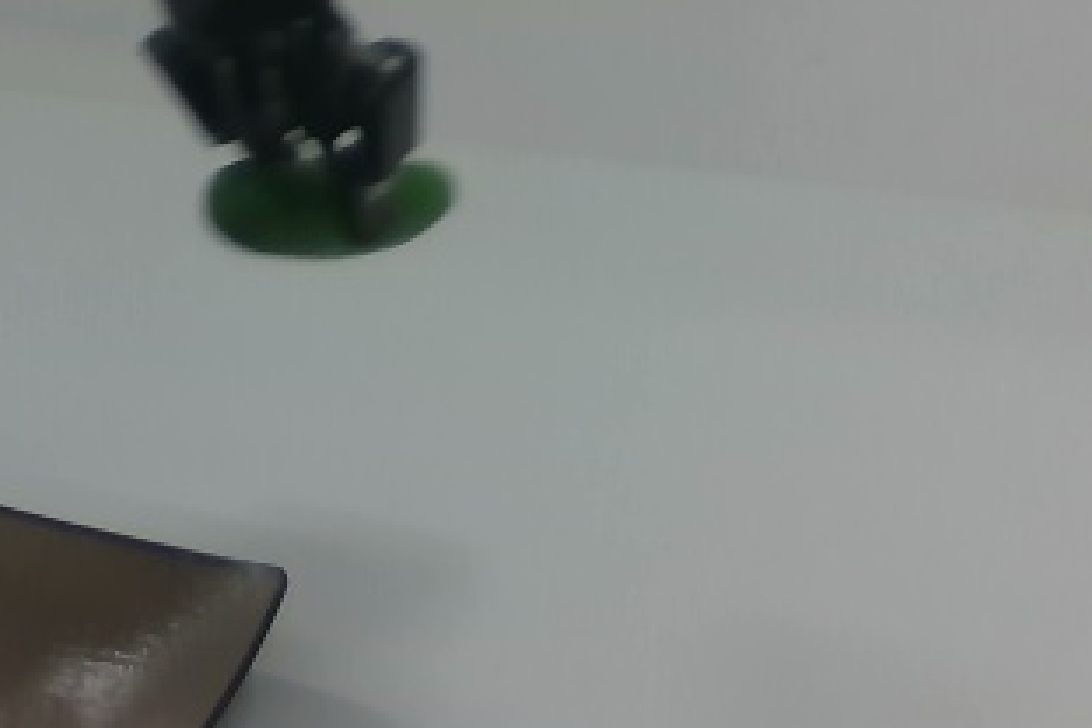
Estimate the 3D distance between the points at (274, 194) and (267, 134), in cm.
2.8
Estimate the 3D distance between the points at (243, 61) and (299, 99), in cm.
3.2
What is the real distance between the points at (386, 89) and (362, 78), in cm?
1.9
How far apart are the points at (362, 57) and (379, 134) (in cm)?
3.3
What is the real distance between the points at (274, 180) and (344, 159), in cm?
5.5
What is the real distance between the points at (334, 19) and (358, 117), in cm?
5.8
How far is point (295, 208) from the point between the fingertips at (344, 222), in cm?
2.3
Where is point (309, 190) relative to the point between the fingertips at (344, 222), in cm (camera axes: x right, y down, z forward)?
-1.5, -1.4, 1.1
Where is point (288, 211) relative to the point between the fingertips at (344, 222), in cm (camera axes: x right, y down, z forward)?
-2.5, -0.5, 0.2
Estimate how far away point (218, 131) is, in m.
0.933
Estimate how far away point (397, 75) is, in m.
0.843
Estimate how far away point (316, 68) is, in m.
0.859
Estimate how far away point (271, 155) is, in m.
0.930
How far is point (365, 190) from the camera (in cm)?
90.3
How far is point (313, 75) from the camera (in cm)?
86.3
